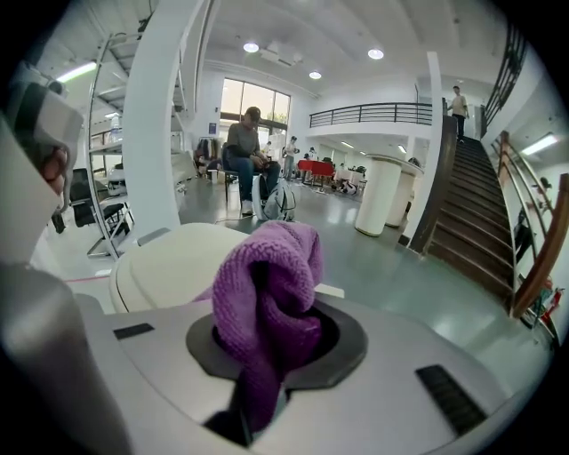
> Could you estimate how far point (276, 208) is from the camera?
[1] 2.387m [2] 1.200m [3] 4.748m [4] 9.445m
2
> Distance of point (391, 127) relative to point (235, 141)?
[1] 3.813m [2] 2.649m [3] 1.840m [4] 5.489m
4
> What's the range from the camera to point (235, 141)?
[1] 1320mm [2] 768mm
1
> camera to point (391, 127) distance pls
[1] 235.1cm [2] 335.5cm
2
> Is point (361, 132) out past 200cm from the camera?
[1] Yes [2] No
1
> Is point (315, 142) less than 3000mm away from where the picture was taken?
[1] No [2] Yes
1
